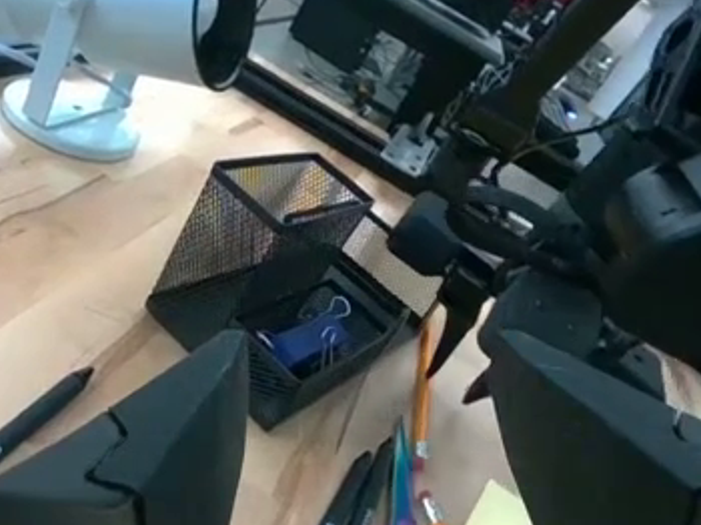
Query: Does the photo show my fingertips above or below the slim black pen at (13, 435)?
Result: The fingertips appear above the slim black pen at (13, 435) in the photo.
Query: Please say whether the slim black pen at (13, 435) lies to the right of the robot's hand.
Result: No.
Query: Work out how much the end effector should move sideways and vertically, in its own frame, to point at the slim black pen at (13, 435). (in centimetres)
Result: Aligning the claw with the slim black pen at (13, 435) in the gripper's frame takes 13.3 centimetres left and 10.7 centimetres down.
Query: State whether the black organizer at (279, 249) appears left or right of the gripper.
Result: For the black organizer at (279, 249), it's left.
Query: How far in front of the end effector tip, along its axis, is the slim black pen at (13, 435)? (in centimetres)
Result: About 12.3 centimetres along the axis.
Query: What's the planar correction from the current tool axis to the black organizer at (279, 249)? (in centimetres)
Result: The gripper should go 3.0 centimetres left and 6.6 centimetres down.
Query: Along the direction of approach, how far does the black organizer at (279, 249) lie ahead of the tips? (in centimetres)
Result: The black organizer at (279, 249): 23.0 centimetres.
